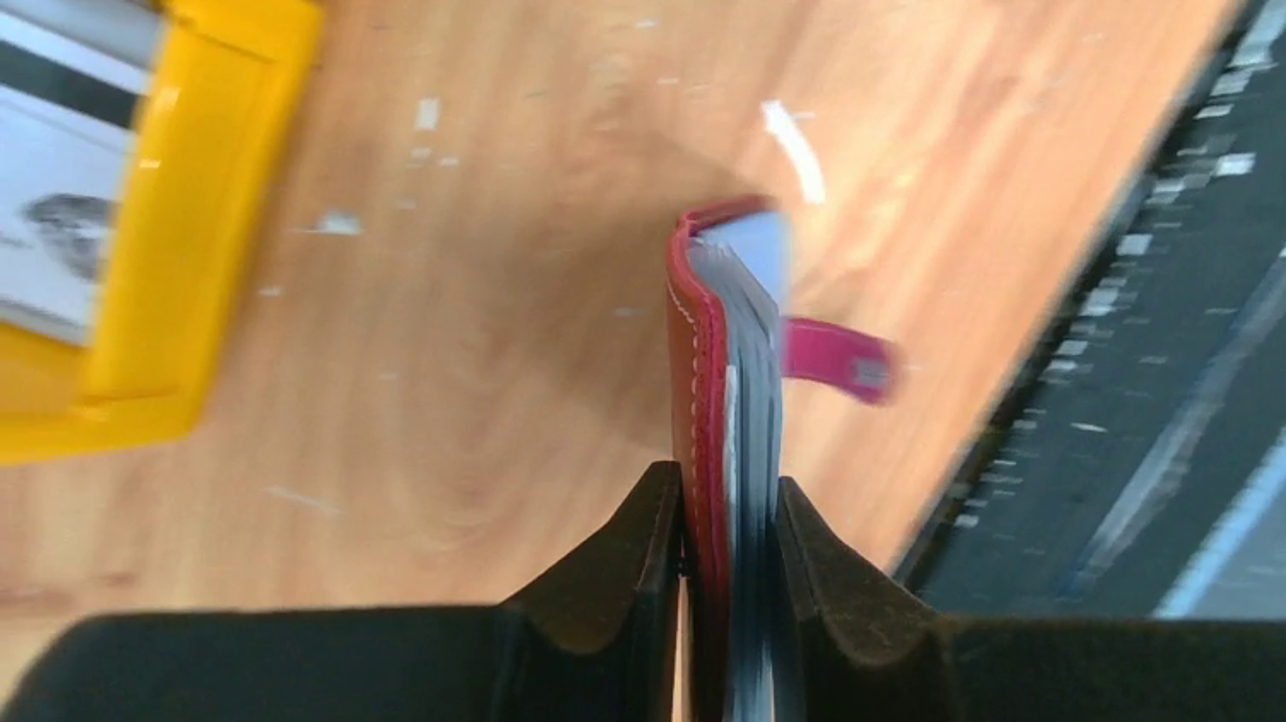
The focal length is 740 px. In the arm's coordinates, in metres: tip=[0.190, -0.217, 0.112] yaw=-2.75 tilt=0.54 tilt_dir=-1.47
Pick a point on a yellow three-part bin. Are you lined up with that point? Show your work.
Yellow three-part bin: pixel (103, 391)
Where the gripper would land: (685, 344)
Error right in the image: about -0.144 m
Error up in the image: about 0.008 m (measured in the arm's xy plane; from this camera angle, the point appears below the landing spot)
Image right, in the arm's axes = (cos(yaw), sin(yaw)) = (cos(-2.75), sin(-2.75)) = (-0.924, -0.382)
Image up, in the arm's axes = (-sin(yaw), cos(yaw)) = (0.382, -0.924)
Move = error right * image right + error up * image up = -0.144 * (-0.924, -0.382) + 0.008 * (0.382, -0.924) = (0.136, 0.048) m
New position = tip + move = (0.190, -0.217) + (0.136, 0.048) = (0.326, -0.169) m
Distance to move = sqrt(0.136^2 + 0.048^2) = 0.144 m
Lined up (within 0.02 m)? 0.144 >= 0.02, so no
